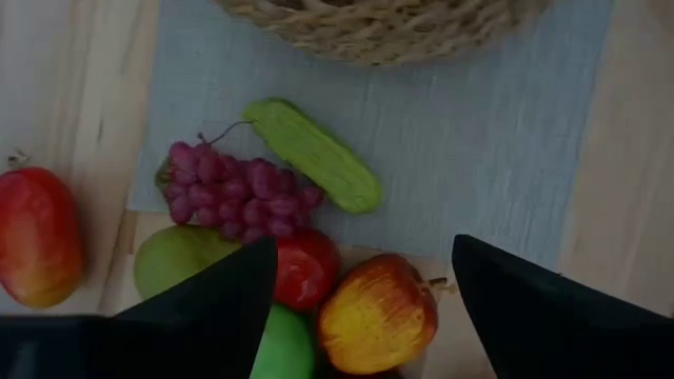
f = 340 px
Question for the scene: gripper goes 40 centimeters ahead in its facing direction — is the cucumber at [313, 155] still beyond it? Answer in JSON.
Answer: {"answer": false}
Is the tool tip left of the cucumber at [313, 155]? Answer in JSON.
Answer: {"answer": false}
